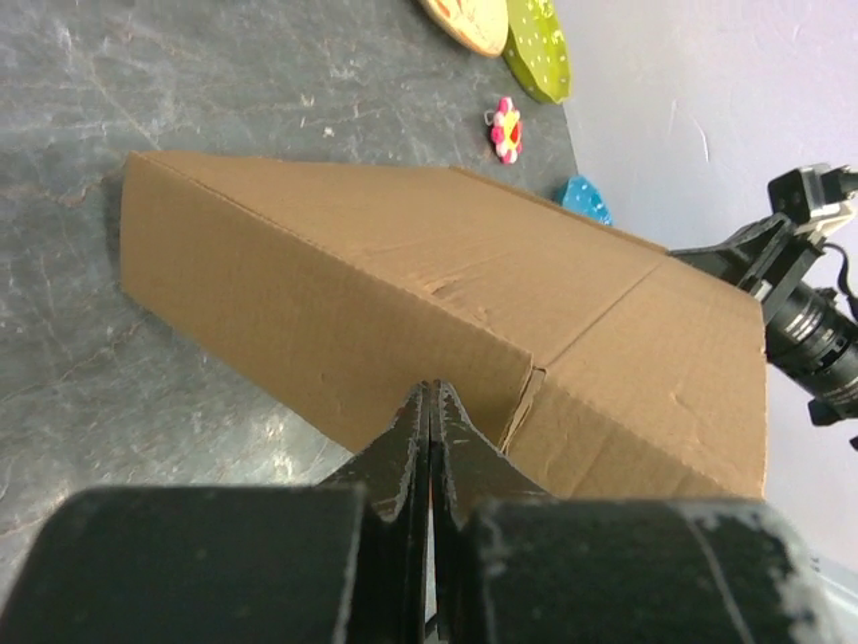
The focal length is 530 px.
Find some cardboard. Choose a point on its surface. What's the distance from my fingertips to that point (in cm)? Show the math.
Where the fingertips would meet: pixel (430, 389), depth: about 14.9 cm
Cardboard: pixel (346, 285), depth: about 16.5 cm
Forward = object depth - fingertip depth = 16.5 - 14.9 = 1.6 cm
Right of the fingertips: about -2.7 cm
Down from the fingertips: about -3.1 cm
Straight-line distance = sqrt(forward^2 + right^2 + down^2) = sqrt(1.6^2 + (-2.7)^2 + (-3.1)^2) = 4.4 cm
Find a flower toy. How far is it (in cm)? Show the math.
Pixel: (507, 117)
Edge pixels: (506, 97), (506, 163)
Apparent size = 163 - 97 = 66 px
Real size: about 6.7 cm
Distance = focal length * real size / apparent size = 530 * 6.7 / 66 = 53.8 cm
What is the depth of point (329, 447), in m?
0.324
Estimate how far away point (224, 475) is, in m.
0.268
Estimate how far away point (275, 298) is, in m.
0.184
